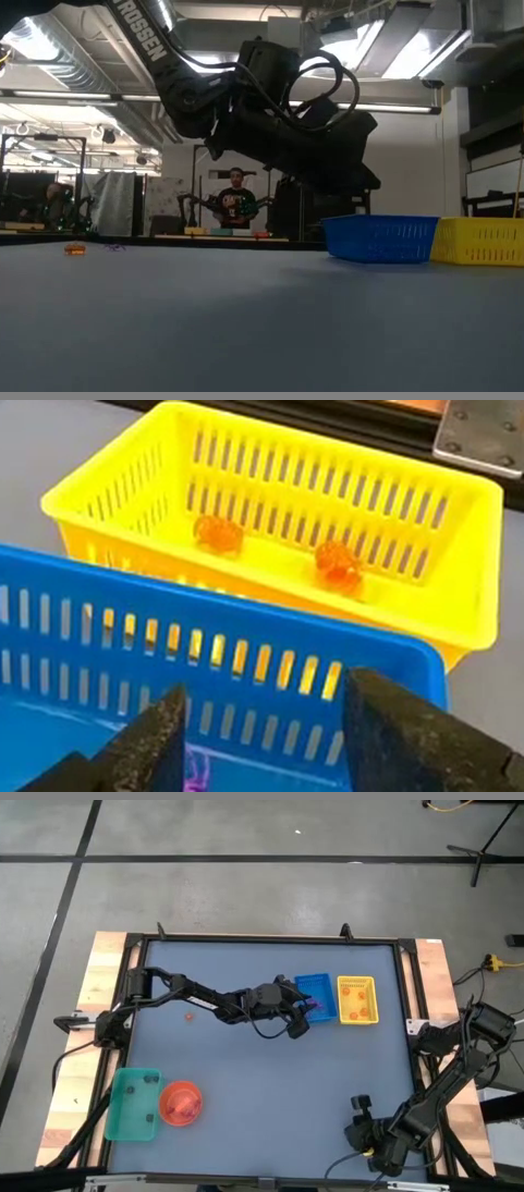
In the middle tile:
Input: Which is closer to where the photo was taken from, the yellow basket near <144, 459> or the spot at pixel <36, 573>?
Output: the spot at pixel <36, 573>
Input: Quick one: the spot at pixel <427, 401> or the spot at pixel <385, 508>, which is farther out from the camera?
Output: the spot at pixel <427, 401>
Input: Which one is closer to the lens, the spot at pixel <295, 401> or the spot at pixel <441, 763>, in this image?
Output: the spot at pixel <441, 763>
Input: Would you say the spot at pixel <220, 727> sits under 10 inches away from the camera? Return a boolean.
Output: true
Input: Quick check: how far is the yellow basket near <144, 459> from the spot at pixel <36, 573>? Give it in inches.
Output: 4.1 inches
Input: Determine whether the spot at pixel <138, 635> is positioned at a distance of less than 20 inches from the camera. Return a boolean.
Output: true
